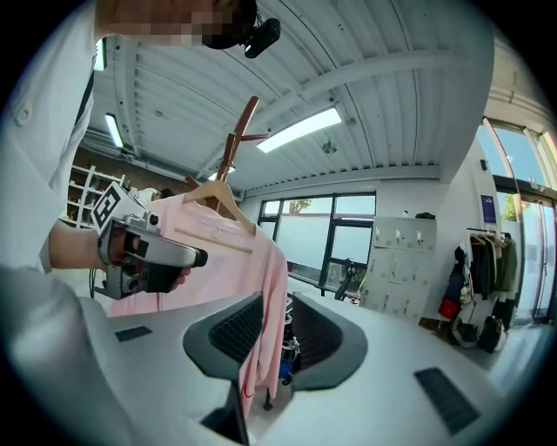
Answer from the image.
Question: please estimate depth for pixel x=279, y=194
Answer: Approx. 13.7 feet.

Question: please estimate depth for pixel x=396, y=188
Answer: Approx. 6.4 feet.

Question: please estimate depth for pixel x=204, y=234
Answer: Approx. 0.9 feet.

Question: please estimate depth for pixel x=165, y=226
Answer: Approx. 0.8 feet.

Question: please estimate depth for pixel x=251, y=171
Answer: Approx. 11.1 feet.

Question: please estimate depth for pixel x=335, y=195
Answer: Approx. 9.9 feet.

